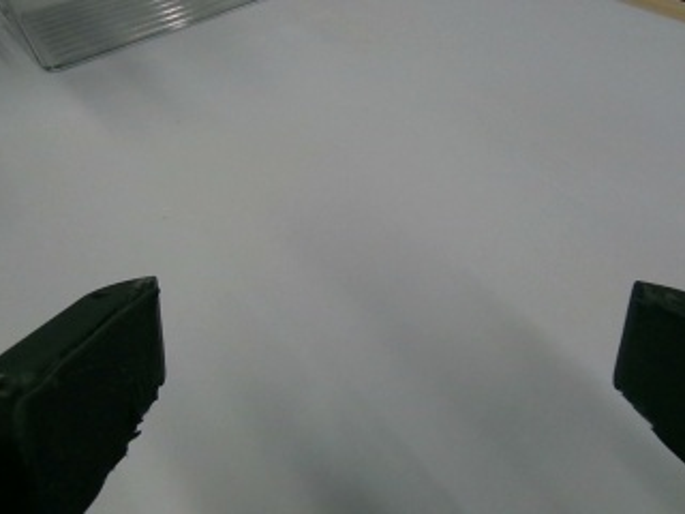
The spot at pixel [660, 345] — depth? about 7.6 cm
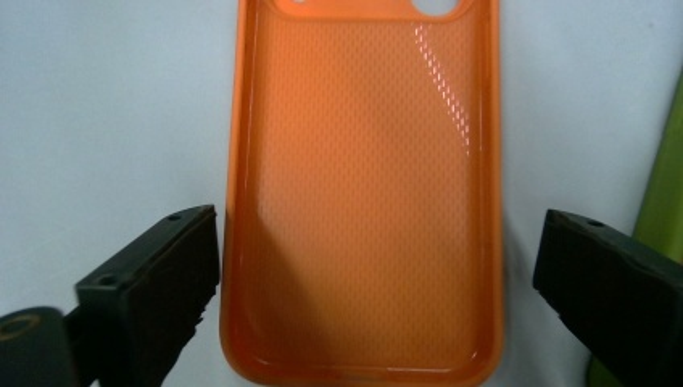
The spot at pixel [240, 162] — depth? about 10.6 cm
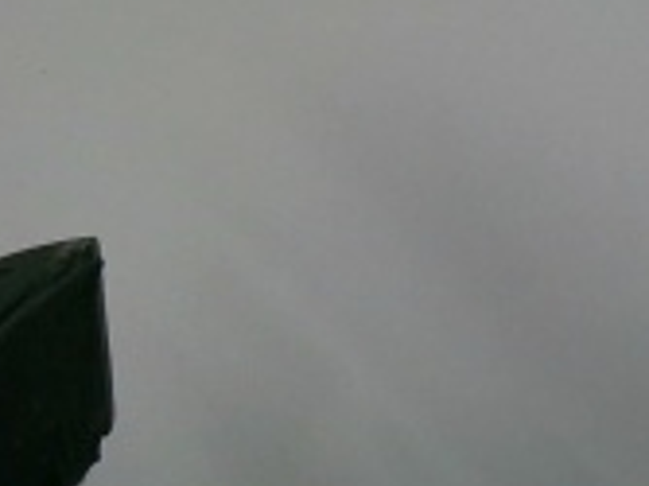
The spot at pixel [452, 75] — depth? about 18.4 cm
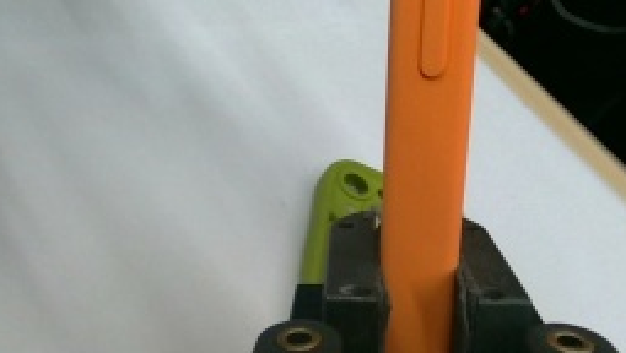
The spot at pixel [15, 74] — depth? about 21.8 cm
